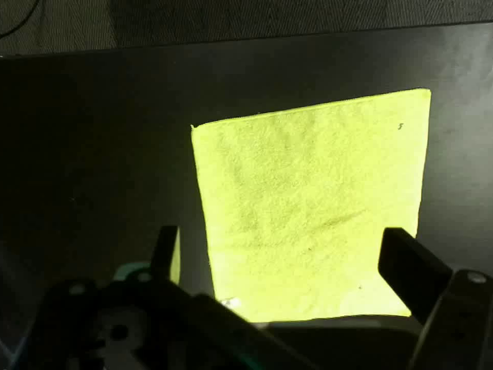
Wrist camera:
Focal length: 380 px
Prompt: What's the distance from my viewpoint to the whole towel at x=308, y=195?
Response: 55.8 cm

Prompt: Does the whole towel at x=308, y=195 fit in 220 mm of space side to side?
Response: No

